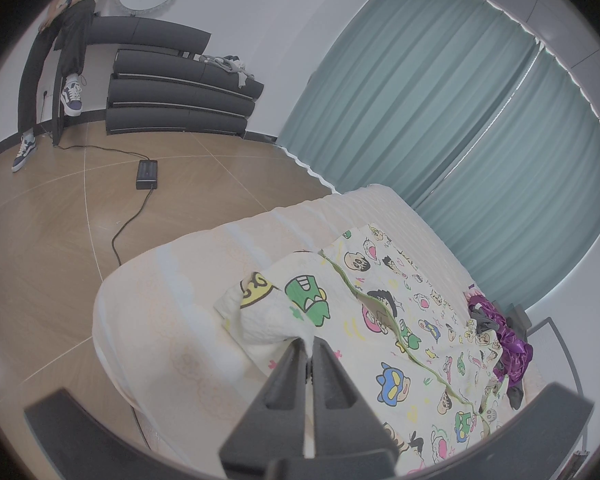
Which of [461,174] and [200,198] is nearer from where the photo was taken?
[200,198]

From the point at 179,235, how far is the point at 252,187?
0.612m

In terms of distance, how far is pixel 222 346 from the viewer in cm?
9.4

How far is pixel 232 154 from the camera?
49.99 inches

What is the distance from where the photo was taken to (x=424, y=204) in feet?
4.377

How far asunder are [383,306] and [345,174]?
5.697 ft

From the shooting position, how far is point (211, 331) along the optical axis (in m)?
0.098

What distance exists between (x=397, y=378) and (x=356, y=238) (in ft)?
0.703

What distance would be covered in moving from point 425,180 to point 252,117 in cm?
169.4

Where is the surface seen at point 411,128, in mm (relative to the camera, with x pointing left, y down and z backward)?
(-948, -979, -1225)

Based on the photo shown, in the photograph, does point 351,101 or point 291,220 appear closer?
point 291,220

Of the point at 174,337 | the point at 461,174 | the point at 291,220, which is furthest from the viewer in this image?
the point at 461,174

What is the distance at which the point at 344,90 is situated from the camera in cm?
138.7

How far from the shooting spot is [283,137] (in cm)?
190.0

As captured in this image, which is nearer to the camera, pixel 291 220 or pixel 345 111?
pixel 291 220

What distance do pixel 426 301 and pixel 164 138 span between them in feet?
5.200

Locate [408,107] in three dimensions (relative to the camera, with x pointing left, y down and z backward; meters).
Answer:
(-0.923, -1.158, -1.167)

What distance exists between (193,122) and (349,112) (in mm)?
1374

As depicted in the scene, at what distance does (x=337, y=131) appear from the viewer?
1.593 metres

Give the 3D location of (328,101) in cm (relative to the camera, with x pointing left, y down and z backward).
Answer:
(-26.7, -139.7, -150.7)

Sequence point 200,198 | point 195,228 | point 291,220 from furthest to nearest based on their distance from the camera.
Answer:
1. point 200,198
2. point 195,228
3. point 291,220

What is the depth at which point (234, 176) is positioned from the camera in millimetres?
1078

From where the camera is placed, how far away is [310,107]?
1616 mm
